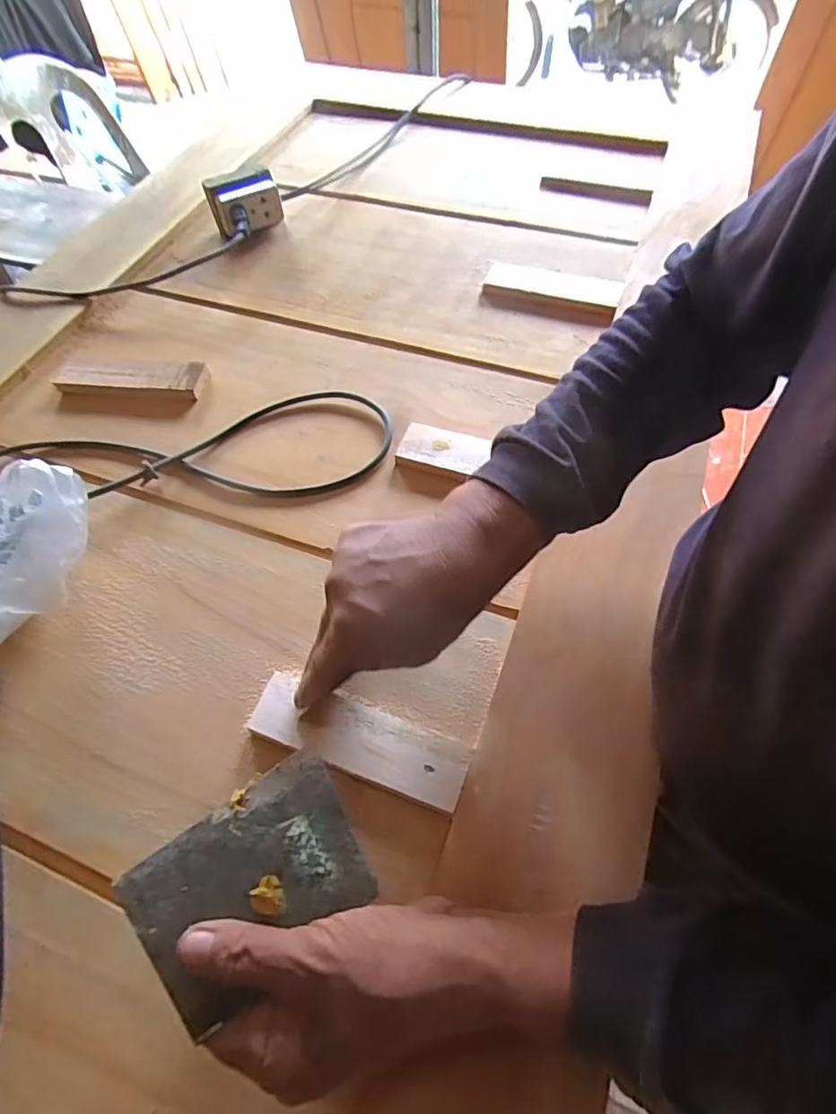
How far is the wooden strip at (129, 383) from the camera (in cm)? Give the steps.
Opposite edges: (52, 380), (204, 381)
Actual size ≈ 16.0 cm
Size in the image = √((204 − 52)² + (381 − 380)²) = 152 px
Focal length ≈ 550 px
Distance = focal length × actual size / size in the image = 550 × 16.0 / 152 = 57.9 cm
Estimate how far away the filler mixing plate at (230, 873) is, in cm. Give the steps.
Opposite edges: (151, 964), (350, 822)
Actual size ≈ 13.0 cm
Size in the image = √((350 − 151)² + (964 − 822)²) = 244 px
Distance = focal length × actual size / size in the image = 550 × 13.0 / 244 = 29.3 cm
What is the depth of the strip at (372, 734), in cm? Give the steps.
Opposite edges: (259, 699), (464, 783)
Actual size ≈ 14.9 cm
Size in the image = √((464 − 259)² + (783 − 699)²) = 222 px
Distance = focal length × actual size / size in the image = 550 × 14.9 / 222 = 36.9 cm
